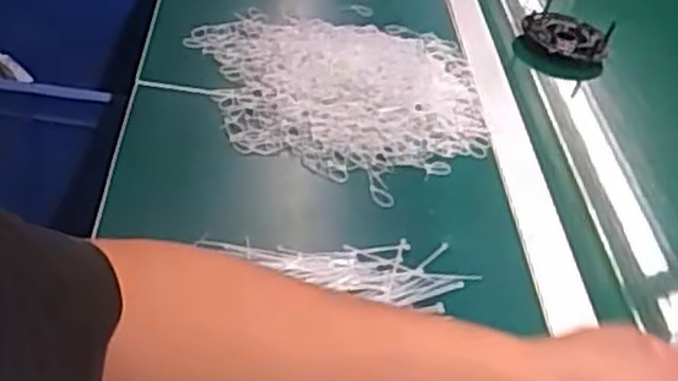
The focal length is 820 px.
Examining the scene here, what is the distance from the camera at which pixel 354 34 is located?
891 mm

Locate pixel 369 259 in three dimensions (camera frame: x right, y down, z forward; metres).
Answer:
(0.023, 0.053, 0.657)

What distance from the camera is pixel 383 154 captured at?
0.760 metres

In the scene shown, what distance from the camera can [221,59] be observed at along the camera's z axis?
83.2 cm

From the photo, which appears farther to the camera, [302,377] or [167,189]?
[167,189]

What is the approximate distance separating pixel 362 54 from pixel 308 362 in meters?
0.493

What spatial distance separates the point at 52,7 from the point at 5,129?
1.443 feet

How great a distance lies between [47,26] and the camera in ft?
4.627

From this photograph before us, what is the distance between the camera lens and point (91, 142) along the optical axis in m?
1.044

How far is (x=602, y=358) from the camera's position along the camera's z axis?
430 millimetres

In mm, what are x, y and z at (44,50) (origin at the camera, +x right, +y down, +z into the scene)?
(-542, -257, 1443)

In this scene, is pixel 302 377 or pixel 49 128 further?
pixel 49 128

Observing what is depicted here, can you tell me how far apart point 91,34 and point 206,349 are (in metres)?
1.127

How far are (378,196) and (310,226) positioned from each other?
0.070m

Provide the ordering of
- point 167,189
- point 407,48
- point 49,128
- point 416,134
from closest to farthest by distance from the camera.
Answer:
point 167,189
point 416,134
point 407,48
point 49,128

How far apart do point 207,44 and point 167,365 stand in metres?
0.510

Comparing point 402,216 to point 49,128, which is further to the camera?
point 49,128

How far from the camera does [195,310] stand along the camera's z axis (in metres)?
0.406

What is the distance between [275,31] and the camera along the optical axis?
0.877 metres

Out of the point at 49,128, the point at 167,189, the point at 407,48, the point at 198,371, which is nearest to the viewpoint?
the point at 198,371

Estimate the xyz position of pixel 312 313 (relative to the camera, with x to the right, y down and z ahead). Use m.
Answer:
(-0.014, 0.061, 0.416)

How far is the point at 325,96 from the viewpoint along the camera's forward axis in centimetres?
79.7

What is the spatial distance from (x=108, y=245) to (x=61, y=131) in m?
0.672
